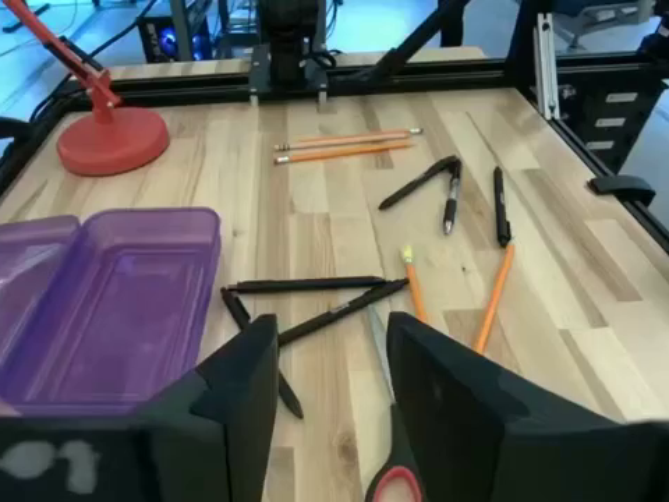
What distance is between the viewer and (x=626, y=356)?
37.2 cm

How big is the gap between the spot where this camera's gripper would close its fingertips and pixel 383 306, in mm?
300

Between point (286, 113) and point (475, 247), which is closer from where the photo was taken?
point (475, 247)

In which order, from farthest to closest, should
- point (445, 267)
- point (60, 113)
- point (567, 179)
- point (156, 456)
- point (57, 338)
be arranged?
point (60, 113) → point (567, 179) → point (445, 267) → point (57, 338) → point (156, 456)

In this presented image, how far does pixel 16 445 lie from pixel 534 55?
2.617ft

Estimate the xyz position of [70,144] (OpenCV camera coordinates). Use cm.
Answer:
(-34.7, -14.0, 56.4)

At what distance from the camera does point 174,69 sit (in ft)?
2.71

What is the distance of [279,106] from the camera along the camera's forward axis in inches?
27.38

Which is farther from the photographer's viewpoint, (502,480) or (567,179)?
(567,179)

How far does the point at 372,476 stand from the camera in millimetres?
298

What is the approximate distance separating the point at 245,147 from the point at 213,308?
0.28 meters

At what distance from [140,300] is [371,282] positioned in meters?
0.21

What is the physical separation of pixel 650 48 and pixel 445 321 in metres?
0.64

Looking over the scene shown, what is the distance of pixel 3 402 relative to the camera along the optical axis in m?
0.30

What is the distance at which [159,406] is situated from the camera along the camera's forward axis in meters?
0.06

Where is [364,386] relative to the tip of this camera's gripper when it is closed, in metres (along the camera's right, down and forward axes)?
(0.022, 0.083, 0.235)

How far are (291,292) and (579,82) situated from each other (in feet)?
1.94

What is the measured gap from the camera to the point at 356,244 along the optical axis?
46.4 cm

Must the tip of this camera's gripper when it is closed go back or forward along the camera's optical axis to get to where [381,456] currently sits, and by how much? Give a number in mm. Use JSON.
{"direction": "forward", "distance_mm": 197}

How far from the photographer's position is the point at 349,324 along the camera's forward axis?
1.277ft

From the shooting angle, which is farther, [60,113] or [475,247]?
[60,113]

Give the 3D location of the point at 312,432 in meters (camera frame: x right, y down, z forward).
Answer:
(-0.016, 0.129, 0.318)

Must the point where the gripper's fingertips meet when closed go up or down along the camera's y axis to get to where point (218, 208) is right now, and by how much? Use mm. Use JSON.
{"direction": "up", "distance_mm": 69}

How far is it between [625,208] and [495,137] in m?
0.18

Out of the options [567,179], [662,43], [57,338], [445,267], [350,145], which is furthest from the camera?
[662,43]

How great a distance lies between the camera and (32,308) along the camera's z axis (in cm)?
34.7

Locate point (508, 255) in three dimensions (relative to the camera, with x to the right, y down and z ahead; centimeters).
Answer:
(16.6, 0.5, 44.9)
